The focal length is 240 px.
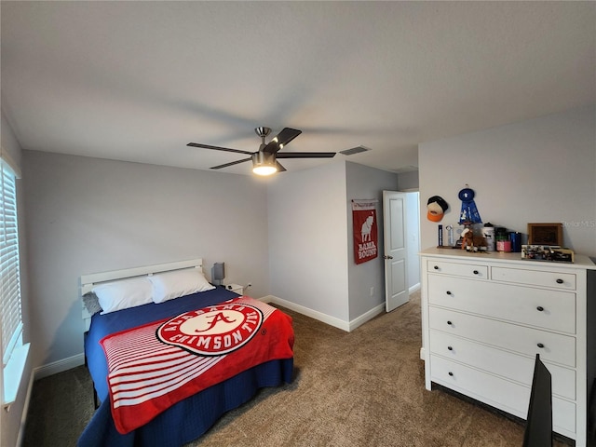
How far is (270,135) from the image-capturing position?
2.30 meters

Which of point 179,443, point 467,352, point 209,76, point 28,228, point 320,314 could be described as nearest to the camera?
point 209,76

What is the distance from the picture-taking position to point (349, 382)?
238cm

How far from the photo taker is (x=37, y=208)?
8.51 feet

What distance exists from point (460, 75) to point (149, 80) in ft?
5.94

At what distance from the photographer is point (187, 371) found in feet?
5.94

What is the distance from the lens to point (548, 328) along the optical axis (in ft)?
5.62

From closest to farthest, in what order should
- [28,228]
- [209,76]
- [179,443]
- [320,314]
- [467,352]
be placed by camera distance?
[209,76] → [179,443] → [467,352] → [28,228] → [320,314]

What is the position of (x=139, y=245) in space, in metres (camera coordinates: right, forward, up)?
(-2.13, 3.26, -0.29)

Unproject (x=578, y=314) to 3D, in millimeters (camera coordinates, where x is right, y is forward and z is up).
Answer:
(1856, 1609, -600)

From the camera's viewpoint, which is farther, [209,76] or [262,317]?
[262,317]

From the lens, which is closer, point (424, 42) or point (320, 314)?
point (424, 42)

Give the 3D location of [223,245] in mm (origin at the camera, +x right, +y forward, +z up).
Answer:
(-1237, 4066, -366)

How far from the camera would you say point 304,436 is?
1812 millimetres

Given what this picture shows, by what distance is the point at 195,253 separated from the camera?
3.75m

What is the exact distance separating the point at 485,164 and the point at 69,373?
4828mm

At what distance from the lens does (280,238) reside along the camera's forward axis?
4.43 m

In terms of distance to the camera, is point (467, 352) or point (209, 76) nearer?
point (209, 76)

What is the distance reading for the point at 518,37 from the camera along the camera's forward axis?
3.70ft

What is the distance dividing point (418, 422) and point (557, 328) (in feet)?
3.96

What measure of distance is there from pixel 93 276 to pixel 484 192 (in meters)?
4.37

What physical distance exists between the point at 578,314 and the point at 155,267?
4.19 m

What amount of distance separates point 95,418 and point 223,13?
228 centimetres
